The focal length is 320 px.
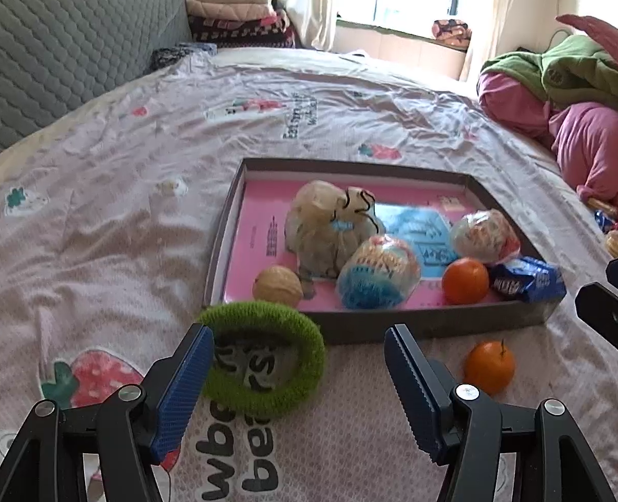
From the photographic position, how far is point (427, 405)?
73 mm

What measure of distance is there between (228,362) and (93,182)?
0.30 m

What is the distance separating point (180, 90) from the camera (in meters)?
0.62

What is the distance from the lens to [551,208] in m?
0.41

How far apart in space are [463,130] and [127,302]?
0.68 metres

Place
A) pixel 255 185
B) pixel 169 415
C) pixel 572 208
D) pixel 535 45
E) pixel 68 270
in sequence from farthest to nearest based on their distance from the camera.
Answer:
pixel 535 45 → pixel 572 208 → pixel 255 185 → pixel 68 270 → pixel 169 415

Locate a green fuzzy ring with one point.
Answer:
(307, 346)

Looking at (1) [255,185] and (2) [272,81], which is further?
(2) [272,81]

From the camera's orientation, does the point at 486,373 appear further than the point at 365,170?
No

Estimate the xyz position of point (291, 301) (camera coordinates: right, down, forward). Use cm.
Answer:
(-1.2, 3.4, 21.1)

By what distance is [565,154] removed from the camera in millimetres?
552

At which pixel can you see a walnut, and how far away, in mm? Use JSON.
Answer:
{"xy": [277, 286], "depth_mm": 210}

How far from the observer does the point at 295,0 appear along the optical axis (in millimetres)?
1920

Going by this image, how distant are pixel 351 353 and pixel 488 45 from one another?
3.12 metres

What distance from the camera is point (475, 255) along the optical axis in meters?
0.26

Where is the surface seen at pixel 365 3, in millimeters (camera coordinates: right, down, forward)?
(616, -2598, 2555)

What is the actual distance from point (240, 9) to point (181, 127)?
1492mm

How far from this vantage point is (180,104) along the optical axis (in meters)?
0.55

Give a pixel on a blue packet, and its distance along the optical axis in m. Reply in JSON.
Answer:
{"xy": [526, 280], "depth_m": 0.212}

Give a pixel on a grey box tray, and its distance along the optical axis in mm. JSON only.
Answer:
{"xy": [430, 323], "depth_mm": 207}

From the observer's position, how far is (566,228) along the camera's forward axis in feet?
1.22
